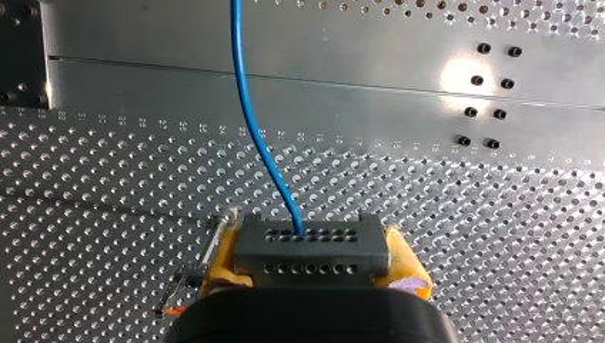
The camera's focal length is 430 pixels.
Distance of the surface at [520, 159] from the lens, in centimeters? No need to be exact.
45 cm

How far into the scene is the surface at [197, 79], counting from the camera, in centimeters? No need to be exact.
42 cm

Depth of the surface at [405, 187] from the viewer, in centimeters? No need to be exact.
46 cm

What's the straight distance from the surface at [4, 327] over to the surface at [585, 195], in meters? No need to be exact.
0.68 m

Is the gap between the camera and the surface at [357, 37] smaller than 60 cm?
Yep

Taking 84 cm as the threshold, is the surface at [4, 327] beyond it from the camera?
Nope

